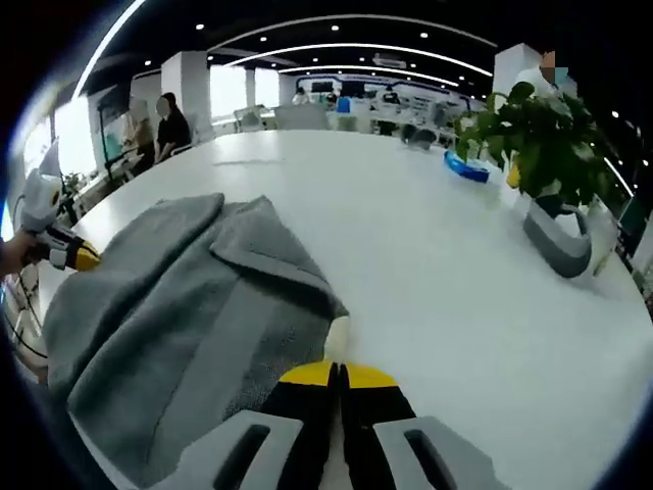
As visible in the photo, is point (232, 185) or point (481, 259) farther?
point (232, 185)

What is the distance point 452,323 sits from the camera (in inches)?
5.80

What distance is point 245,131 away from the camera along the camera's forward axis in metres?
2.42

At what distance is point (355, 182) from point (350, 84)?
565.7cm

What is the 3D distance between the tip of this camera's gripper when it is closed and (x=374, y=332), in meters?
0.02

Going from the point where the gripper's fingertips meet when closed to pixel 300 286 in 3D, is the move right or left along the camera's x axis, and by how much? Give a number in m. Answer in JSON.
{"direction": "left", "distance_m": 0.035}

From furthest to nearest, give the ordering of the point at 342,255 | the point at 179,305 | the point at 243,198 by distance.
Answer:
the point at 243,198, the point at 342,255, the point at 179,305

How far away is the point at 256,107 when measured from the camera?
89.04 inches

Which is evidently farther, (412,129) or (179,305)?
(412,129)

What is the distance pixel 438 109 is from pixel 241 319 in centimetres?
313.4

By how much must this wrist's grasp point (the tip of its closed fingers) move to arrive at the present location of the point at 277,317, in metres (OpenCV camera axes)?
(-0.048, -0.018, 0.005)

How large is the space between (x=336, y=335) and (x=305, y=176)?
311mm

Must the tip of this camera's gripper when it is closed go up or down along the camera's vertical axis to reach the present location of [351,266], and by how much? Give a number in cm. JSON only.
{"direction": "up", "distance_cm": 4.9}

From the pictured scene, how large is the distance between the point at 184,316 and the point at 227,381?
0.06m

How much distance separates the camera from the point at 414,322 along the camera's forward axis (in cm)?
14.9

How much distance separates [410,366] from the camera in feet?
0.40

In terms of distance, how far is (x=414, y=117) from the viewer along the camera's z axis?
2211 millimetres

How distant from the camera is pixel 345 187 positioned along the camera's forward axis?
12.92 inches

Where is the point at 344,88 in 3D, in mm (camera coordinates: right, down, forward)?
(254, -4298, 4158)

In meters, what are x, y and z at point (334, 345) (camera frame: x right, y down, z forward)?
(0.000, 0.051, 0.123)

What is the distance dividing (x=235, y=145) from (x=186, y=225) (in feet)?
2.03

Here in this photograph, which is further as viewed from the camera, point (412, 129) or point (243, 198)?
point (412, 129)

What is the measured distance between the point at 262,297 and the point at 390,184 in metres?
0.30

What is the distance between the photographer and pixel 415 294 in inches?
6.68

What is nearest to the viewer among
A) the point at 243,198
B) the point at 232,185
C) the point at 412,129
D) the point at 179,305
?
the point at 179,305

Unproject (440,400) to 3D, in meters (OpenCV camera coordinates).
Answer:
(0.066, 0.088, 0.103)

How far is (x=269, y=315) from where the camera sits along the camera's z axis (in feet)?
0.44
